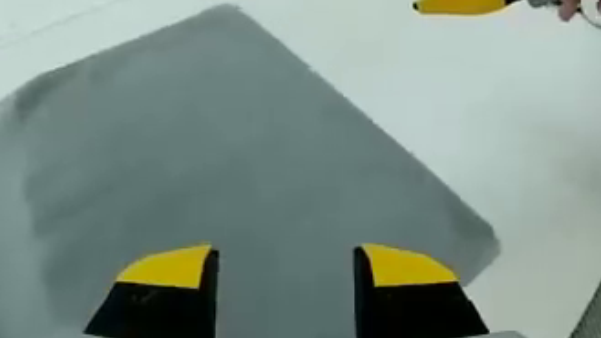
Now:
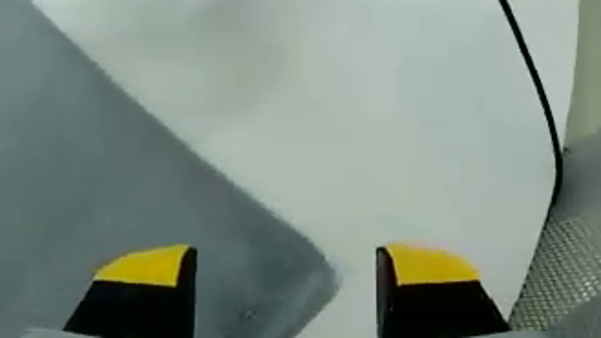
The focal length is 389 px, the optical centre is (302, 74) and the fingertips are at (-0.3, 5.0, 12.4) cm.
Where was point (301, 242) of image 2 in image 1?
[478, 220]
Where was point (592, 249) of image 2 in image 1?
out of view
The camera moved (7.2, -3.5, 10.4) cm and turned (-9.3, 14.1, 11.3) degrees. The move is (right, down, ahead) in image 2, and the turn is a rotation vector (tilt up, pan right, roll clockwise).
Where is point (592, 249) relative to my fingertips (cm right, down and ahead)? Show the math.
Same point in image 1: out of view, so can't triangulate
Estimated depth ~ 14.6 cm
Right of the camera ~ 15.3 cm
Down from the camera ~ 9.2 cm
From the fingertips = (right, down, depth) - fingertips = (15.3, 9.2, 14.6) - (-0.3, 5.0, 12.4) = (15.6, 4.2, 2.2) cm
Between the fingers? no
